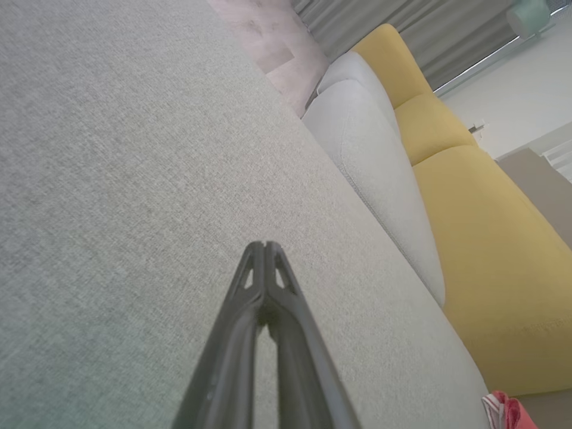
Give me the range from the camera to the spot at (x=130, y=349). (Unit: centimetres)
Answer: 12 cm
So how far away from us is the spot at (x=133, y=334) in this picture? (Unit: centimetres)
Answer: 12 cm
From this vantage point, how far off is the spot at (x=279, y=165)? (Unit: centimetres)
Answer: 28 cm
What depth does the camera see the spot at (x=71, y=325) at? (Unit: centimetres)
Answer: 11 cm
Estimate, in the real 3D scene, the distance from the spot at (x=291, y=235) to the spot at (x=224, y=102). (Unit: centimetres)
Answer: 13 cm
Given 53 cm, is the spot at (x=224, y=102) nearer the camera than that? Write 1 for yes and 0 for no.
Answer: 1
